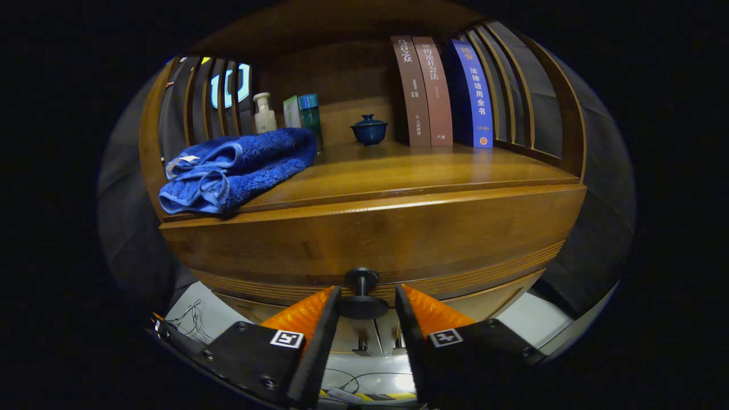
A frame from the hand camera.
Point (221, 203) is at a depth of 0.103 meters.
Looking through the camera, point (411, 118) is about 0.255 meters away.
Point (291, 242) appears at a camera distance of 0.119 meters.
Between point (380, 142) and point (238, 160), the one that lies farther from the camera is point (380, 142).
